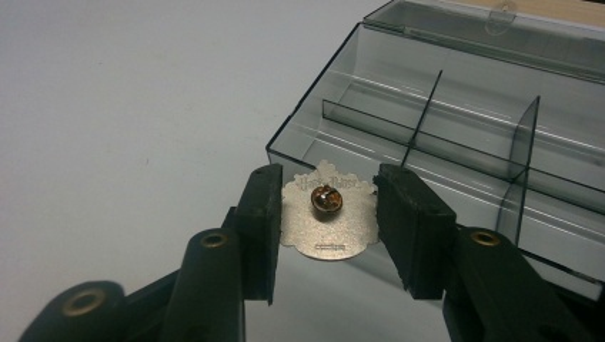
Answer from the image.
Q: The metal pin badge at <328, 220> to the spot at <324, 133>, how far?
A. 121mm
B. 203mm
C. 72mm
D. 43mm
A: A
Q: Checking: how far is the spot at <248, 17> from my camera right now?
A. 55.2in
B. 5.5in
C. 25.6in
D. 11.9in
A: D
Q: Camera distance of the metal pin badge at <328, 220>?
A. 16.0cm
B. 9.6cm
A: B
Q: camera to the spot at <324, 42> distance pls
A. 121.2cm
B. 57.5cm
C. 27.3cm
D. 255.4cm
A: C
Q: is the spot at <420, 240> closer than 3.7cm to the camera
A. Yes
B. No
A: B
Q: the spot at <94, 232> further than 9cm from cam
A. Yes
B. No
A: A
